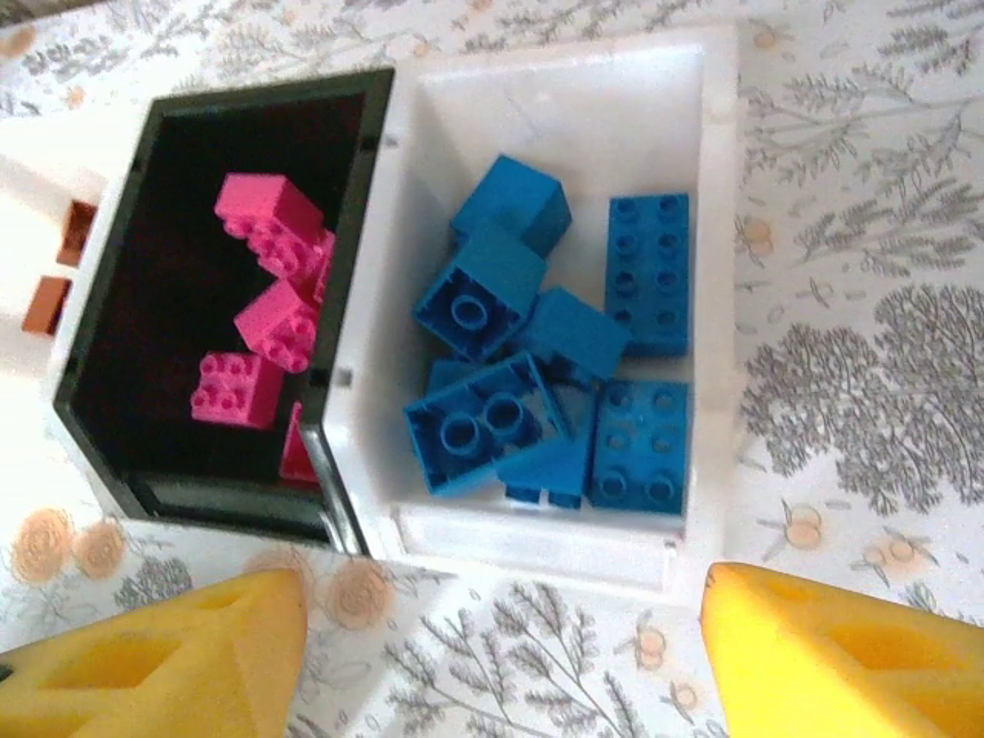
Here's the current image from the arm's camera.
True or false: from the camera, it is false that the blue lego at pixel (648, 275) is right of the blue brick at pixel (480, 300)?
false
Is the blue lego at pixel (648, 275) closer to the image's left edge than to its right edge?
no
